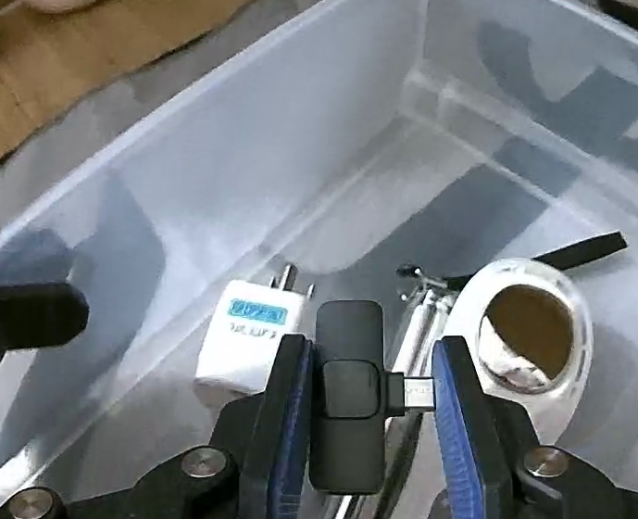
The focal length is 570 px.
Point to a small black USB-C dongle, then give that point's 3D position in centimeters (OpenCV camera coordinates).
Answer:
(351,399), at (0.6, 2.8, 11.3)

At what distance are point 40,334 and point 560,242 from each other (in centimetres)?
17.5

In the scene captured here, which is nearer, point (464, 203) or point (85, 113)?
point (464, 203)

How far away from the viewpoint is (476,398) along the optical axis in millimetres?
95

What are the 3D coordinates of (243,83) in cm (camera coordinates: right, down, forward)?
(-2.2, -4.9, 15.6)

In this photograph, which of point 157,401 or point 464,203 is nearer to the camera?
point 157,401

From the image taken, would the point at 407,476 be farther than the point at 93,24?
No

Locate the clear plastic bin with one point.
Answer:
[578,38]

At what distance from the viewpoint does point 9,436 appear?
172 millimetres

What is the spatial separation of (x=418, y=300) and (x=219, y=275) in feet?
0.23

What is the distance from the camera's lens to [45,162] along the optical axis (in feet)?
0.79

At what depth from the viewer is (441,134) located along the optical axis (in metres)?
0.23

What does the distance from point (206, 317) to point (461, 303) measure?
8.8 cm

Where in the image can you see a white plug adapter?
(249,335)

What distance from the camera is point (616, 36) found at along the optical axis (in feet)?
0.50

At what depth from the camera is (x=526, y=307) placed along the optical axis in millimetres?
146

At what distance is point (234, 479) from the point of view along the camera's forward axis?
0.08 meters

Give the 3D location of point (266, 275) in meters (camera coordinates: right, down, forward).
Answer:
(-0.019, 0.006, 0.201)

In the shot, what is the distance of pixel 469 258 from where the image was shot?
0.20 meters

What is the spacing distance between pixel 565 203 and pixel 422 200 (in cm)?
5.7
